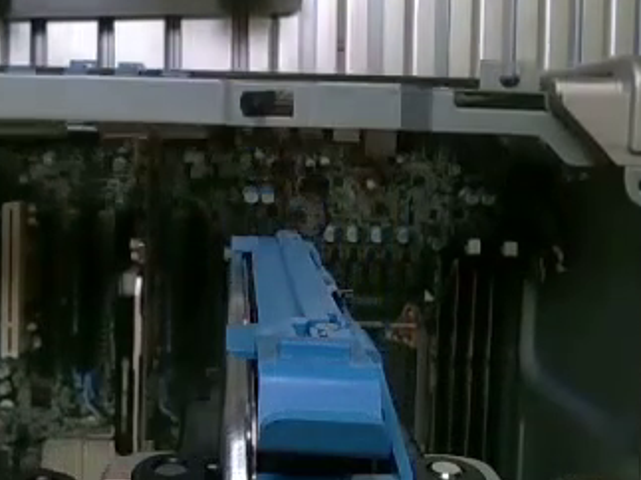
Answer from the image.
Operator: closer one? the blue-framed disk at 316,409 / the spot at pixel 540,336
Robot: The blue-framed disk at 316,409 is closest.
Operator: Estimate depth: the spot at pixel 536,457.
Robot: 45.2cm or so.
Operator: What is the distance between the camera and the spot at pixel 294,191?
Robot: The spot at pixel 294,191 sits about 43.8cm away.
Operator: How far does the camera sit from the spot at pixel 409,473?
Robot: 10.4cm, roughly.
